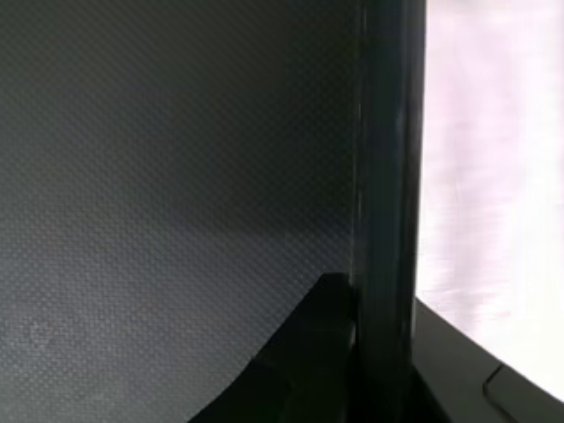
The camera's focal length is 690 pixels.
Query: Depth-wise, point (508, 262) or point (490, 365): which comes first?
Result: point (490, 365)
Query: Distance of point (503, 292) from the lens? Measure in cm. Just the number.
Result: 21.8
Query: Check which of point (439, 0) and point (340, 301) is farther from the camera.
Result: point (439, 0)
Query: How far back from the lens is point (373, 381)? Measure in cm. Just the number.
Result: 7.6
